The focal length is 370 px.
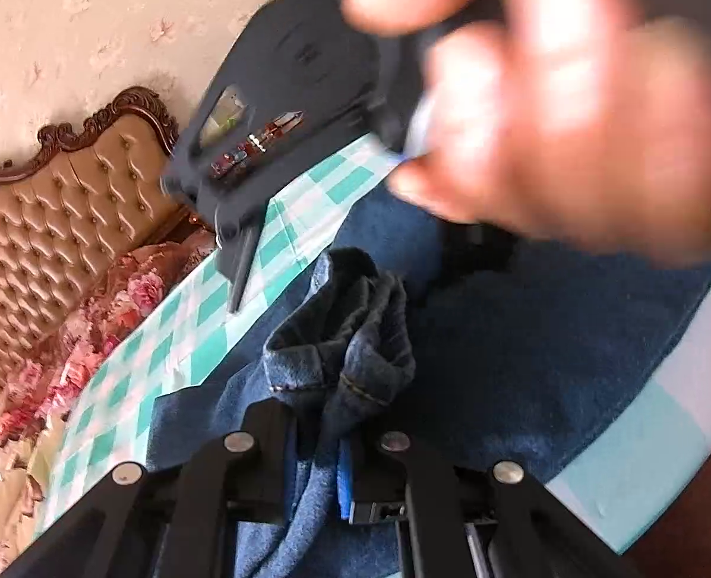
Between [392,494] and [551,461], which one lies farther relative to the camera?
[551,461]

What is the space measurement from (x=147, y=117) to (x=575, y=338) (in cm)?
157.9

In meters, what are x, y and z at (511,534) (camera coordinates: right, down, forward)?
(0.030, 0.045, 0.052)

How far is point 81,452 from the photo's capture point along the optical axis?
40.4 centimetres

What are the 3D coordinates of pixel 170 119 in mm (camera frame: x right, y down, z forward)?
(-754, -707, 1257)

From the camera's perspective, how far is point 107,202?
49.94 inches

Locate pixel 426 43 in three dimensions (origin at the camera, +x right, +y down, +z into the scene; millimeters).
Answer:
(18, -58, 73)

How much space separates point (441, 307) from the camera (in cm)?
19.9

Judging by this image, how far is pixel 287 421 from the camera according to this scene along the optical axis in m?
0.091

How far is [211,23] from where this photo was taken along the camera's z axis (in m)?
1.168

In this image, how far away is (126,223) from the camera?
4.398 feet

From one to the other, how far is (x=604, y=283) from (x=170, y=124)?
157.0cm

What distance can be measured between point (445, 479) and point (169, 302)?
0.630 meters

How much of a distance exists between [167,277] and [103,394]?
2.134 feet

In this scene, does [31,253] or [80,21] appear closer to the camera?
[80,21]

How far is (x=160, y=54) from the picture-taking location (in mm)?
1154

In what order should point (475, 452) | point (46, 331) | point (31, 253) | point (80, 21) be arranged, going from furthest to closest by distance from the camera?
point (46, 331) → point (31, 253) → point (80, 21) → point (475, 452)

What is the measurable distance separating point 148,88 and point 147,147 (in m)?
0.279

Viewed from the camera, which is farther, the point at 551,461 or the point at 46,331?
the point at 46,331

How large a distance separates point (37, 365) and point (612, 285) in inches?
74.35

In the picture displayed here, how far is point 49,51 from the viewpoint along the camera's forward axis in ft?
2.975

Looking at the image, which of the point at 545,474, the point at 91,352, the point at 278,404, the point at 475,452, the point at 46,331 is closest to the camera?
the point at 278,404

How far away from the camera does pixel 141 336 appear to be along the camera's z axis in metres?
0.576
